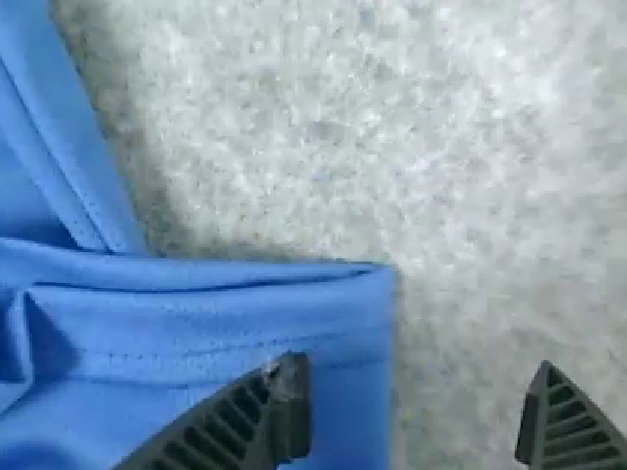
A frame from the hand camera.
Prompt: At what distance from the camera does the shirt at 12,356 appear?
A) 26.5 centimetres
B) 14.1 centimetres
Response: B

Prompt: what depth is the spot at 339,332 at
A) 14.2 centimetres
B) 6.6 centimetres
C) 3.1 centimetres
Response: A

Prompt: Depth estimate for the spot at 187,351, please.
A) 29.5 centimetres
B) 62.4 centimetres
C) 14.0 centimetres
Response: C

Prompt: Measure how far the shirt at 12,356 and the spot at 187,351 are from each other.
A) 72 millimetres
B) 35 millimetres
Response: B

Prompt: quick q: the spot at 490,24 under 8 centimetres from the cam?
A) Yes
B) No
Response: B

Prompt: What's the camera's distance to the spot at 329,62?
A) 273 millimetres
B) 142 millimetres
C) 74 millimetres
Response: B

